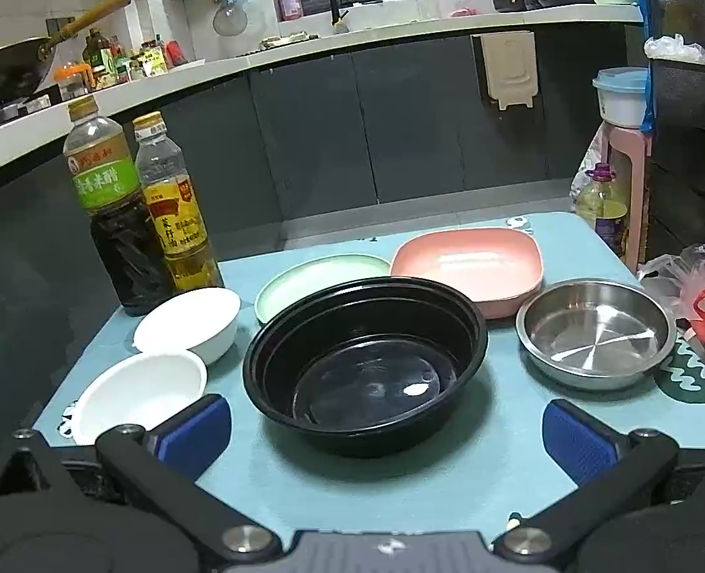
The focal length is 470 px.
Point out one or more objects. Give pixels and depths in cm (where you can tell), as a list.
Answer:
- green plate [320, 281]
- wide black plastic bowl [364, 362]: 37.5 cm

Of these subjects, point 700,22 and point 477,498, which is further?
point 700,22

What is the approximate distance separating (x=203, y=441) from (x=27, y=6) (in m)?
1.692

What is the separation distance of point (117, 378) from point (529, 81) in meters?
1.545

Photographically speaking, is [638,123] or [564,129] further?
[564,129]

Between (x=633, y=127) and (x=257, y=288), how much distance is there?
1.089 metres

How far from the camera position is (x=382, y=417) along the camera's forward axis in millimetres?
321

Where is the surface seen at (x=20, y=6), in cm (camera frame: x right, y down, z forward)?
(-107.2, -87.5, 104.4)

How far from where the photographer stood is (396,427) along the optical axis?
25.6 cm

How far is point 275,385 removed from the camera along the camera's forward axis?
338mm

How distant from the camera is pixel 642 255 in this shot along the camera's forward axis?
1.173 meters

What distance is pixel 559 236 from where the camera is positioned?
0.493 m

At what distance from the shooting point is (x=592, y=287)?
362 mm

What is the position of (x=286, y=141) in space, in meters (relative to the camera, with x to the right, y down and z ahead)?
(-0.251, -0.543, 1.734)

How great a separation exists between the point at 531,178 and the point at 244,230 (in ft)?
3.567

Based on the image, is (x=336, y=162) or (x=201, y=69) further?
(x=336, y=162)

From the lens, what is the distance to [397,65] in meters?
1.571

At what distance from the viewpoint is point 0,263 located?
0.484m
